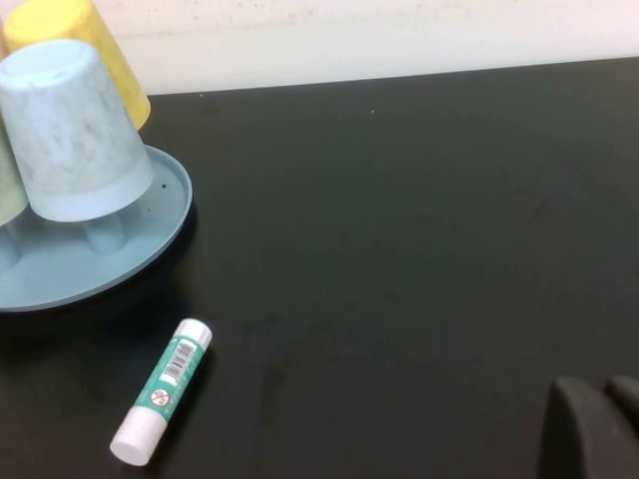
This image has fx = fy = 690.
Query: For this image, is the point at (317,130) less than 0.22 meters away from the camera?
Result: no
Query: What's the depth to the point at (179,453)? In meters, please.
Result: 0.319 meters
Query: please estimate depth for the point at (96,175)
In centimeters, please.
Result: 35.2 centimeters
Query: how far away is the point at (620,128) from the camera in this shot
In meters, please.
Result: 0.488 meters
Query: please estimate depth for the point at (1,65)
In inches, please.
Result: 13.1 inches
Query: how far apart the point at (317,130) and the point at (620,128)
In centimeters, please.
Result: 21.2 centimeters
